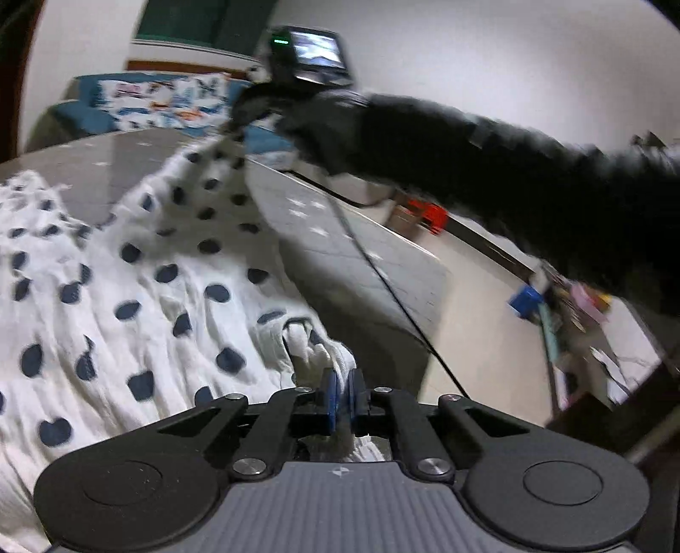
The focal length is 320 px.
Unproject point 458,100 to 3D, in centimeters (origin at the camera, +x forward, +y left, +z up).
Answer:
(236.6, -108.3, 185.6)

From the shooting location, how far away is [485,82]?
7.158ft

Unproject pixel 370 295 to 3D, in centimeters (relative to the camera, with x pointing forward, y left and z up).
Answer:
(32.3, -2.9, 0.5)

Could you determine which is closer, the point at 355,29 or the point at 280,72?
the point at 280,72

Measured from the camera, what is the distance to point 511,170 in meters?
0.232

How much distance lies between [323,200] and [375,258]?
0.528ft

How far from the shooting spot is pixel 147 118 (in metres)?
1.453

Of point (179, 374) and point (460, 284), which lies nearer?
point (179, 374)

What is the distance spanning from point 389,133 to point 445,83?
9.657 feet

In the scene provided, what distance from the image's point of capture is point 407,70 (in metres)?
2.412

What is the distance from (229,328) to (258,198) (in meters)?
0.279

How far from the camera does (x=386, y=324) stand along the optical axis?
0.295 meters

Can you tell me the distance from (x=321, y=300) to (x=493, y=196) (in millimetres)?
186

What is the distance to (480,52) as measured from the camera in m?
2.061

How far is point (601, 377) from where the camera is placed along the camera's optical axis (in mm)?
1164

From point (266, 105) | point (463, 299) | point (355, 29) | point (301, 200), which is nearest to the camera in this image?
point (266, 105)

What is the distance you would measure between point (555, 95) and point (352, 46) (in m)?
2.071

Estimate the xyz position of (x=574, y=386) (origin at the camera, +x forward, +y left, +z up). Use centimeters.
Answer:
(131.9, -124.9, -45.9)

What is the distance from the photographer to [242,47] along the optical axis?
2.614 meters

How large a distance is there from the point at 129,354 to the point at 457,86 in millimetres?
3192

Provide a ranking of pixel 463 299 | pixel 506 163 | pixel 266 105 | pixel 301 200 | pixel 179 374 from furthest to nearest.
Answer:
pixel 463 299 > pixel 301 200 > pixel 266 105 > pixel 506 163 > pixel 179 374

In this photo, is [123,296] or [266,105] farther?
[266,105]

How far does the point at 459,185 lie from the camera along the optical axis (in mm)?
264
